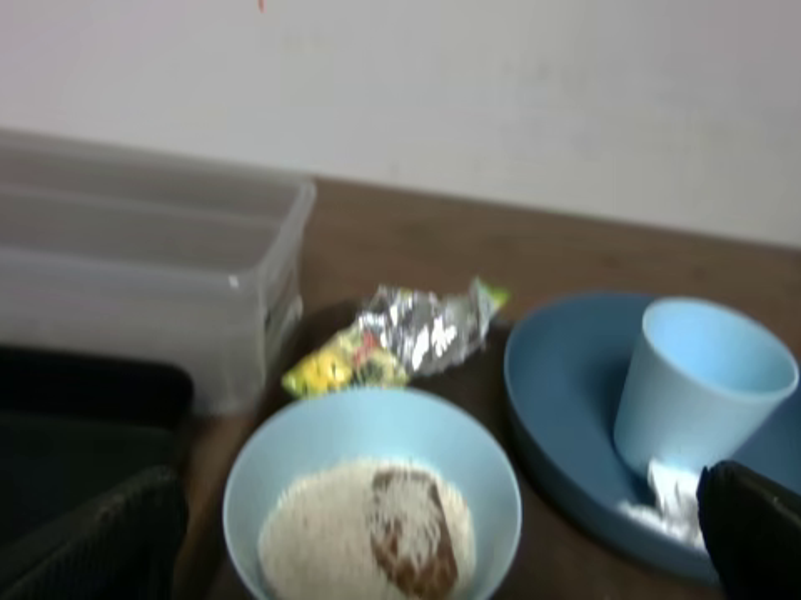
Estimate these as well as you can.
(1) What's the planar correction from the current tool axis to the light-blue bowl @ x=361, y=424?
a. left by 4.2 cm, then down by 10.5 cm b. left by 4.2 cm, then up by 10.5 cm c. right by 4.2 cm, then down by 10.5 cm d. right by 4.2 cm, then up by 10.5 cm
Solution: a. left by 4.2 cm, then down by 10.5 cm
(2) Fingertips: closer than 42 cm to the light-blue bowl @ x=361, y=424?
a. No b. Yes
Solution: b. Yes
